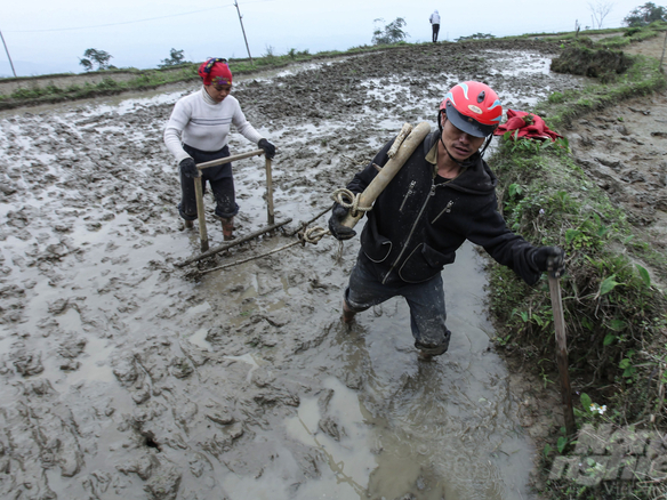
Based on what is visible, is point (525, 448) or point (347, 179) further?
point (347, 179)

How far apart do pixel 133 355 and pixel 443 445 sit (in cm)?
234

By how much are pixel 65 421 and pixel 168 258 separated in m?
2.04

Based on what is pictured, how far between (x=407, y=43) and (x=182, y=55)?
15434 mm

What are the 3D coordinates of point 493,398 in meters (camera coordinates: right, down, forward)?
(1.11, 1.03, 2.81)

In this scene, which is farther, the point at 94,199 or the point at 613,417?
the point at 94,199

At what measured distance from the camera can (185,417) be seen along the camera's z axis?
2645mm

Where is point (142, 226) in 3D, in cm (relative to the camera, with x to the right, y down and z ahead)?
(-233, -28, 491)

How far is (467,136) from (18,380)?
338 cm

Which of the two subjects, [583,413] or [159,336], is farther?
[159,336]

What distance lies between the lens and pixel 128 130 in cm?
836

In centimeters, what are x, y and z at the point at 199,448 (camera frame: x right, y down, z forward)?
(-82, 121, 246)

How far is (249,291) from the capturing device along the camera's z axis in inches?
154

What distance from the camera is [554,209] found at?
143 inches

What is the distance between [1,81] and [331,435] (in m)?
15.2

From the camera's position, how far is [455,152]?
2083 mm

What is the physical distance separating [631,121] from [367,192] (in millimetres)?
8307

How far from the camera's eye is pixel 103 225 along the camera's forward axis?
16.1 feet

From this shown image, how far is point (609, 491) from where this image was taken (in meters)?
1.88

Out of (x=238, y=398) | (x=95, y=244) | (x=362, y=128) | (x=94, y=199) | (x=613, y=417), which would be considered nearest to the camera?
(x=613, y=417)

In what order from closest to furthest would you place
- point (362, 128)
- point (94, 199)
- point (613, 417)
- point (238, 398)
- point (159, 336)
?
point (613, 417), point (238, 398), point (159, 336), point (94, 199), point (362, 128)

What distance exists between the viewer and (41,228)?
4808 mm

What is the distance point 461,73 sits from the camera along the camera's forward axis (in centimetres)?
1366
